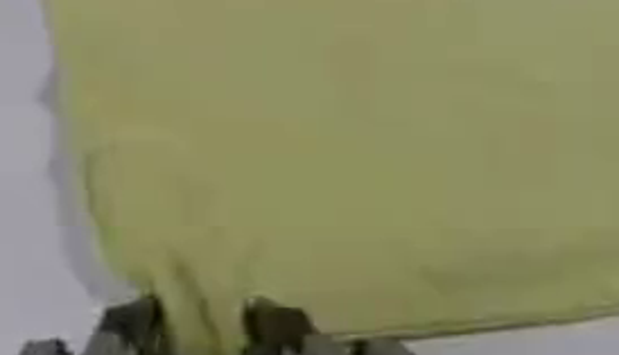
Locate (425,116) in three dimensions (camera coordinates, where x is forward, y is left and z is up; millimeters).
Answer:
(371, -53, 29)

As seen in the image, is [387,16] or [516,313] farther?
[387,16]

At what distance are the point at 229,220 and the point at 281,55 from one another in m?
0.156

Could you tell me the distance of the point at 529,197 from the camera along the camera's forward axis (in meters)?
0.322

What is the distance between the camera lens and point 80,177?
286 mm

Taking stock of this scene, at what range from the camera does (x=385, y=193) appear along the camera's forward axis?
1.012 feet

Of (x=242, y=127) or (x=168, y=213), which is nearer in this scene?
(x=168, y=213)

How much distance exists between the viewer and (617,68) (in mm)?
449

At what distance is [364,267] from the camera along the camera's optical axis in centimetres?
26.6

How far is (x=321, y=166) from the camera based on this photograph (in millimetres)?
319

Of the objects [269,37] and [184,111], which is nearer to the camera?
[184,111]

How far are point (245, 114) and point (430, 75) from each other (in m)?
0.114

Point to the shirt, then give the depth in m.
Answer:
(452, 105), 0.384 m

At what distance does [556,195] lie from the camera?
328 millimetres

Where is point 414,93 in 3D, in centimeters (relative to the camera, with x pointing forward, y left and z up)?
(38.8, -5.0, 4.2)

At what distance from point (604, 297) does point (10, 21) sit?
0.320 m

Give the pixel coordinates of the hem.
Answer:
(204,326)

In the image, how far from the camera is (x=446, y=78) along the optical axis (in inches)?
16.06

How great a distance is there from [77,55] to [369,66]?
0.155m
